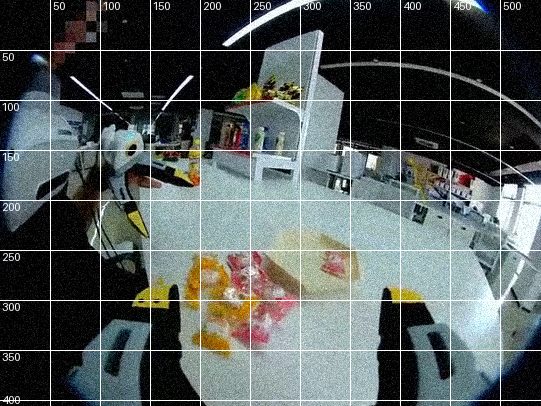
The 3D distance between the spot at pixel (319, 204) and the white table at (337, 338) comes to 68.0 centimeters.
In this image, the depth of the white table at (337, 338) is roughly 19.4 centimeters.
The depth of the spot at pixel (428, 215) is 163.2 centimeters.
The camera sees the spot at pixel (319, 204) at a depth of 83.7 centimeters.
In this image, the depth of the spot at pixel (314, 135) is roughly 292.4 centimeters.
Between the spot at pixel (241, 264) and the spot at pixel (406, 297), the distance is 28.2 centimeters.
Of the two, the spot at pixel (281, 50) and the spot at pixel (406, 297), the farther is the spot at pixel (281, 50).
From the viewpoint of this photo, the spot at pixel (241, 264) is 31.1 centimeters away.
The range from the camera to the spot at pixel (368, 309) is 25.3 centimeters.
